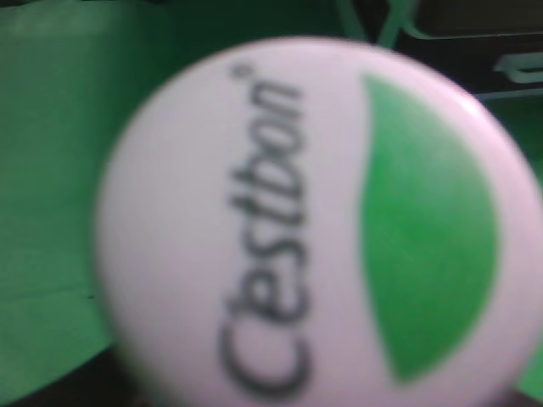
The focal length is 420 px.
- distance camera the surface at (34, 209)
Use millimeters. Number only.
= 390
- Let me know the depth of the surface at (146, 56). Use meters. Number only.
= 0.512
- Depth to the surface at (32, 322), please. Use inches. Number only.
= 13.2
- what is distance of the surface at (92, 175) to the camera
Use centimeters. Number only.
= 41.5
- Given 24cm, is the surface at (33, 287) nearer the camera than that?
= no
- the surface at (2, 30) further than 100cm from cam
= no
